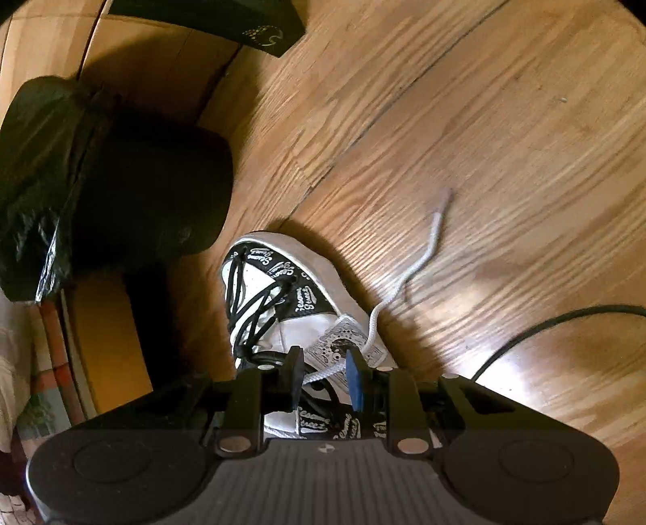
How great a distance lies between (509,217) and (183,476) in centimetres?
20.5

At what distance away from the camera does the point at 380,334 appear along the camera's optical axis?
9.40 inches

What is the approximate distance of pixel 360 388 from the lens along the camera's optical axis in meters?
0.100

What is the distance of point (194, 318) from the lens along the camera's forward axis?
495 millimetres

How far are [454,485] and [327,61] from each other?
341 millimetres

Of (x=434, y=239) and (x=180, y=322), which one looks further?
(x=180, y=322)

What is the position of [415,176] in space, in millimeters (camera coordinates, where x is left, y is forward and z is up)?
(-70, 205, 83)

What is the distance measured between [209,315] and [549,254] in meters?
0.448

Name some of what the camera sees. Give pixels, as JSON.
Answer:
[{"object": "white lace", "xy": [403, 279]}]

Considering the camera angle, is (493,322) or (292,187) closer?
(493,322)

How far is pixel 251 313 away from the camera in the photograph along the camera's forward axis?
240 mm

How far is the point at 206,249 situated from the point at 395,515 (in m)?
0.456

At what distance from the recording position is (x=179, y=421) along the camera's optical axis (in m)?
0.061

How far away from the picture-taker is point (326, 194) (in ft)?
0.873

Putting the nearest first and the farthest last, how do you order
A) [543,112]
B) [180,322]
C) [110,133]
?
1. [543,112]
2. [110,133]
3. [180,322]

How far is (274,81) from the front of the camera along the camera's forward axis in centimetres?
30.5

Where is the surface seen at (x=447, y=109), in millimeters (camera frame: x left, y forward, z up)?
(-93, 178, 131)

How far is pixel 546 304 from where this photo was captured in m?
0.149
